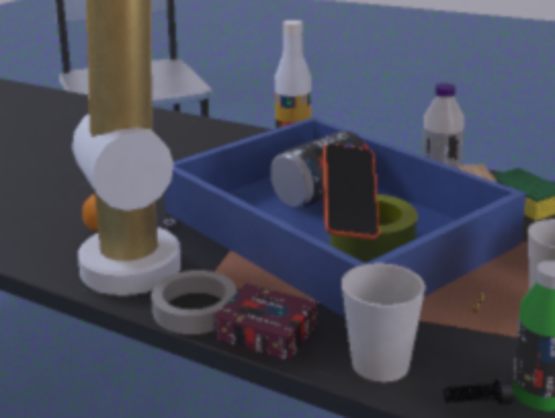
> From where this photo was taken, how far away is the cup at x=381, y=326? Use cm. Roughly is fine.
Estimated at 86 cm.
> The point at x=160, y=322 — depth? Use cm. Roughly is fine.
Its depth is about 99 cm.
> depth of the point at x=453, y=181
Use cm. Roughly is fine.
It's 120 cm away.
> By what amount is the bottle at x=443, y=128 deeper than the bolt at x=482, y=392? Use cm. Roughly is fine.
Just about 41 cm.
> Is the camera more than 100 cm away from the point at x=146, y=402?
yes
